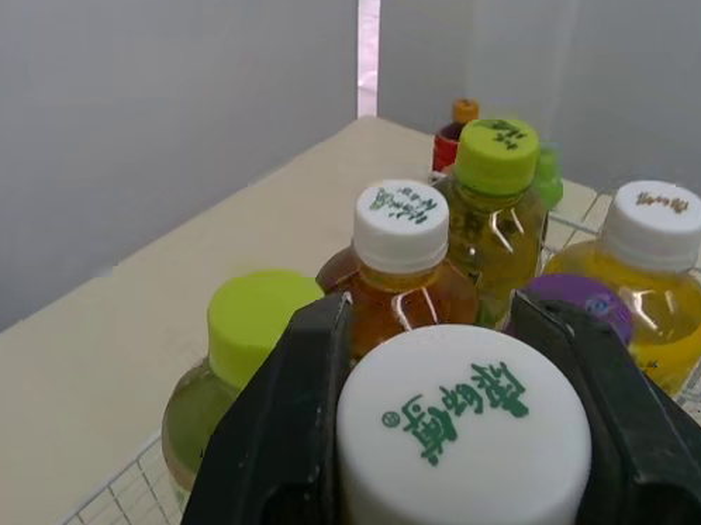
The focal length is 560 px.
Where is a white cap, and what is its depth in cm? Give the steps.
Position in the image: (462, 429)
Edges: (339, 458), (590, 458)
Size in the image = 590 - 339 = 251 px
Physical size ≈ 2.9 cm
Distance from the camera = focal length * physical size / size in the image = 560 * 2.9 / 251 = 6.5 cm
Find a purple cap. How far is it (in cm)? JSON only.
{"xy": [577, 290], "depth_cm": 15.6}
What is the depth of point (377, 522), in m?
0.063
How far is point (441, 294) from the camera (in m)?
0.189
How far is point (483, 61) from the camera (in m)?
0.970
